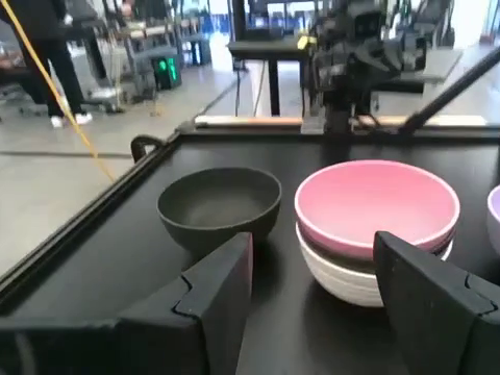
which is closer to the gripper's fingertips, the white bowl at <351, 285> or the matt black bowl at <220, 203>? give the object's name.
white bowl
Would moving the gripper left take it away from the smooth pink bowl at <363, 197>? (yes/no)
Yes.
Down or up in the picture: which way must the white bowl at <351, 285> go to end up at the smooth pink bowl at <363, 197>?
up
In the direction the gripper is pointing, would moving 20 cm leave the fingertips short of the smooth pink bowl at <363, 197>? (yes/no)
Yes.
